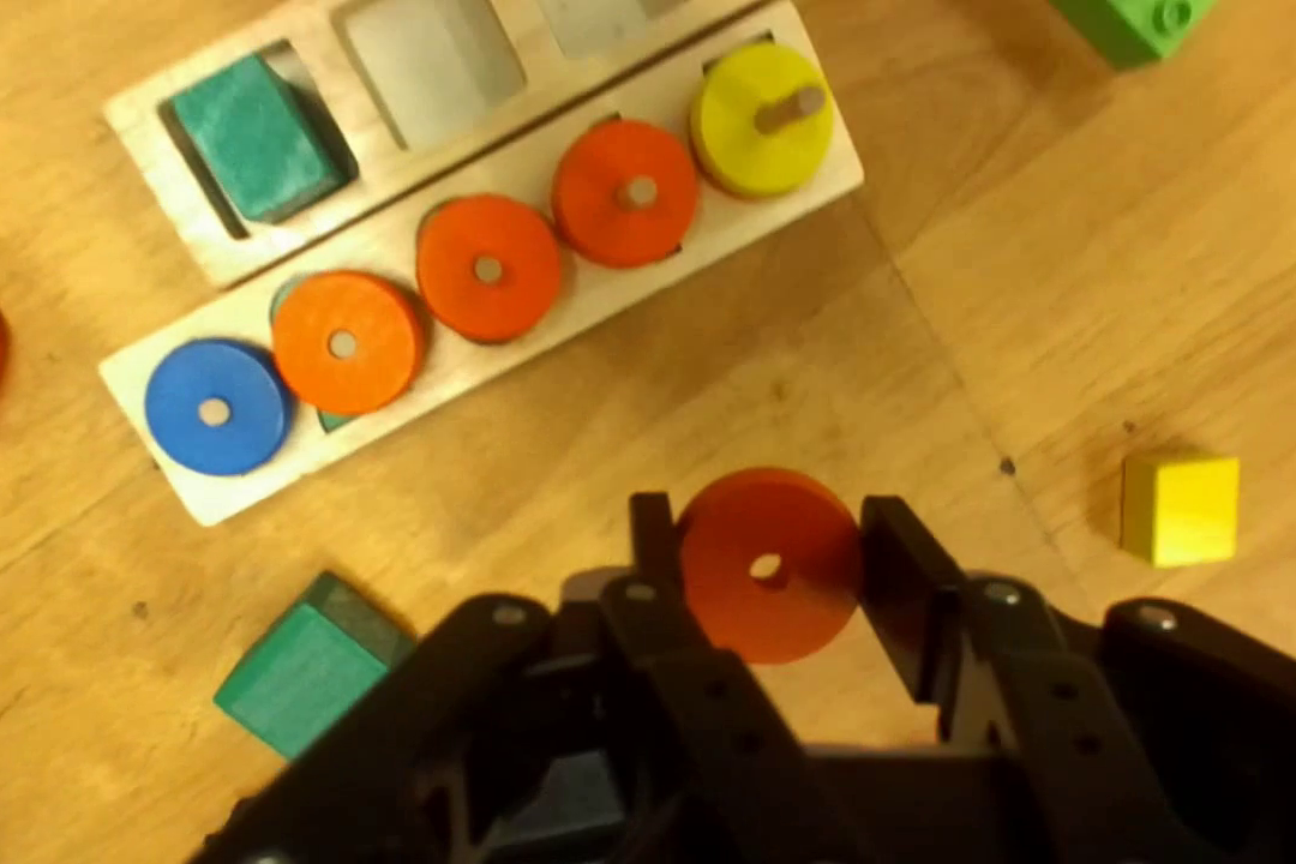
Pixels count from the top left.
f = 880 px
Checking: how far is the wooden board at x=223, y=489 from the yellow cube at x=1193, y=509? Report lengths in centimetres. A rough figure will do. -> 29
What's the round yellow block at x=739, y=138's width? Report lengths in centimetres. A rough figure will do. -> 4
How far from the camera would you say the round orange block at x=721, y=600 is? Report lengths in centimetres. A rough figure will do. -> 16
